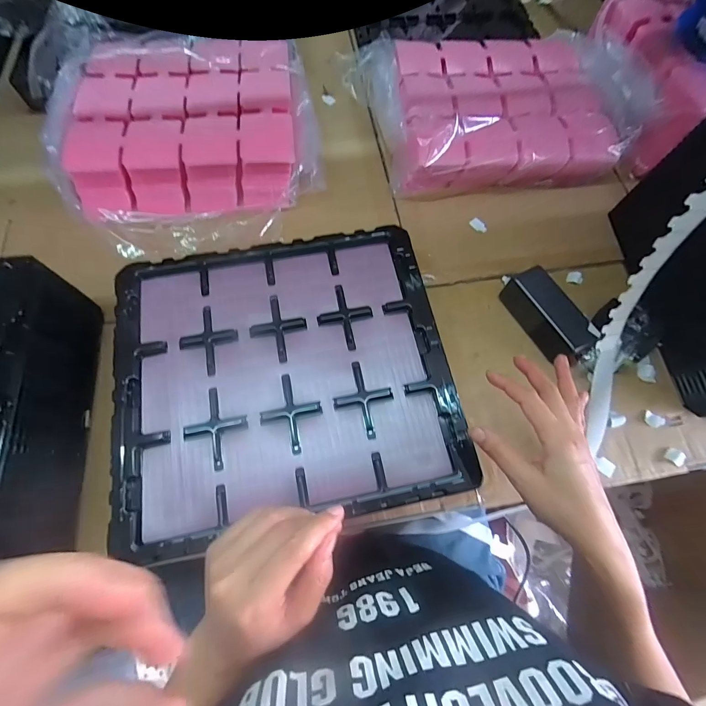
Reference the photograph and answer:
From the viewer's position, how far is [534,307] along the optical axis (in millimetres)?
479

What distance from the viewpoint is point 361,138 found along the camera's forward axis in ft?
2.054

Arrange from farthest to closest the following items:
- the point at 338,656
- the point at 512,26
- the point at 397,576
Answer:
the point at 512,26, the point at 397,576, the point at 338,656

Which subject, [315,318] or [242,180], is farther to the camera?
[242,180]

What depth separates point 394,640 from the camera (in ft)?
0.856

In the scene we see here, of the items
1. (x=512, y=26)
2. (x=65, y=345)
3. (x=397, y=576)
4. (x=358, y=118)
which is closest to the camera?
(x=397, y=576)

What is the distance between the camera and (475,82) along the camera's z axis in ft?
1.914

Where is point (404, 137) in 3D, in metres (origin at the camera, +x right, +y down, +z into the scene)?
(0.075, -0.316, 0.526)

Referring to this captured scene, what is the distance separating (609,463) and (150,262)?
2.049ft

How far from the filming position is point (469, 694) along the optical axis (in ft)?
0.736

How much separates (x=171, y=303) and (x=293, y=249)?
16.3cm

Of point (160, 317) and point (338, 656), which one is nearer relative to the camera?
point (338, 656)

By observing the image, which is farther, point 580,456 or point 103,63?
point 103,63

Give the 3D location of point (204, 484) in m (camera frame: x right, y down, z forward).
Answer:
(-0.152, 0.135, 0.367)

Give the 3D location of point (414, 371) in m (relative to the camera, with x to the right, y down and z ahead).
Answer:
(0.071, 0.021, 0.415)

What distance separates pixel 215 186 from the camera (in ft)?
1.773

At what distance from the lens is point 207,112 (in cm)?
53.0

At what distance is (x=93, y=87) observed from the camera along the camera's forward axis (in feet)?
1.749

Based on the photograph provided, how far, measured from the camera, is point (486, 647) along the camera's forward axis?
0.249 metres

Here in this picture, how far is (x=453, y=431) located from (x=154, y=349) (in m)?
0.351

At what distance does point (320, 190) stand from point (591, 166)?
1.353 feet

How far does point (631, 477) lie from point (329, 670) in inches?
16.38

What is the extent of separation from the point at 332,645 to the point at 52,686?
0.642ft
